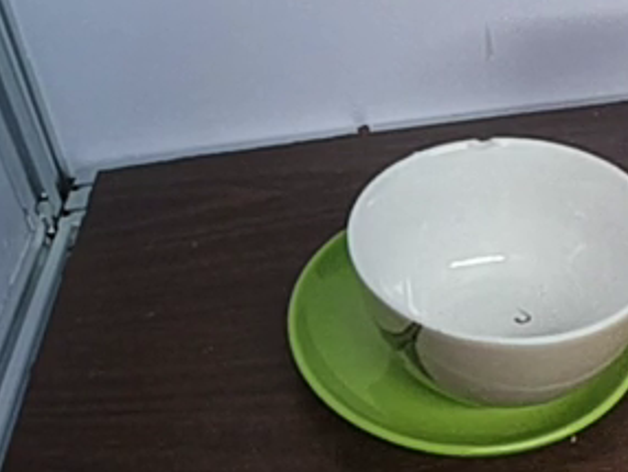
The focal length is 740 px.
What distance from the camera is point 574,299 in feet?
0.954

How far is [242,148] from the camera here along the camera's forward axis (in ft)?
1.645

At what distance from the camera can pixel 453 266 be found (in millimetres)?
309

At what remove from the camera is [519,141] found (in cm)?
30.1

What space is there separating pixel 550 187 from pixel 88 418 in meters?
0.218

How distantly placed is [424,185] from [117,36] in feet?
0.832

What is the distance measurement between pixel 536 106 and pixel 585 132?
58 millimetres

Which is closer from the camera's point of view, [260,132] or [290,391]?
[290,391]

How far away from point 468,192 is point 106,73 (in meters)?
0.274

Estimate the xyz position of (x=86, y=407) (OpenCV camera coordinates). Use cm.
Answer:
(-9.7, 7.5, 30.4)

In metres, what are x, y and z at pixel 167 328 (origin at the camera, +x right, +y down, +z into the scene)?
(-0.068, 0.044, 0.342)

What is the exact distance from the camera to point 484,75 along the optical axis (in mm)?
483

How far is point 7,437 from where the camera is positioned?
0.969 feet

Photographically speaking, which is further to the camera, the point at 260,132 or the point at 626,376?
the point at 260,132

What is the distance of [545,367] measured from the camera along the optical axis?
0.228 m

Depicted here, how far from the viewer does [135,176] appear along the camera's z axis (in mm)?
459

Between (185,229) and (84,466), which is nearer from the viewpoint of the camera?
(84,466)

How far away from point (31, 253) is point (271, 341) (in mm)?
192

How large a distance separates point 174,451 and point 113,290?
115mm

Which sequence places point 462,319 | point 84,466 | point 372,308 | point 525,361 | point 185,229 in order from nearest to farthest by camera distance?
point 525,361
point 372,308
point 84,466
point 462,319
point 185,229

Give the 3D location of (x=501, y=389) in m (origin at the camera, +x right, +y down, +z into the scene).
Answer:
(0.063, 0.051, 0.239)

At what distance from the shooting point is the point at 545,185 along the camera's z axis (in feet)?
0.983

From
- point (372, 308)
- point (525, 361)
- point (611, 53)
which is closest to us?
point (525, 361)
